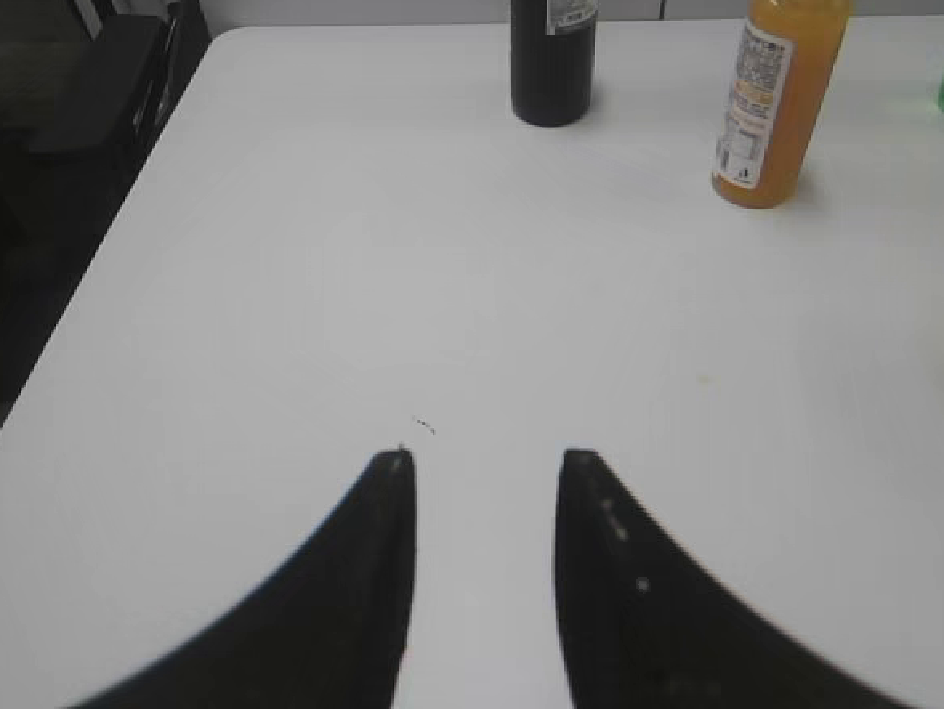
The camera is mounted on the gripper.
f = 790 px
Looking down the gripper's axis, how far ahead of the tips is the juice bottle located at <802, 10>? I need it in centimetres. 33.5 cm ahead.
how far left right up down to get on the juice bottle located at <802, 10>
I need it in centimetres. Approximately 16.7 cm right and 6.8 cm up.
